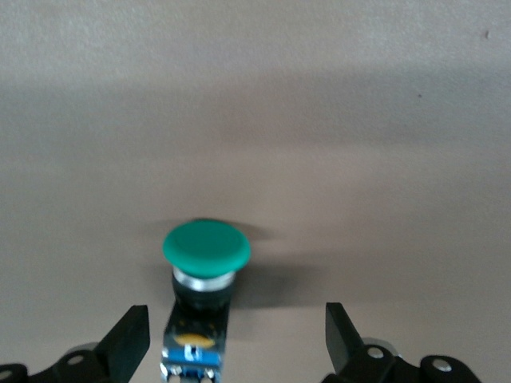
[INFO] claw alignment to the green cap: 1.2 cm left / 4.1 cm up
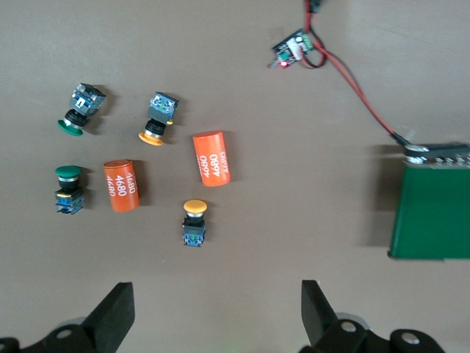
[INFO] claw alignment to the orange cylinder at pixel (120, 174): 17.9 cm left / 4.5 cm up
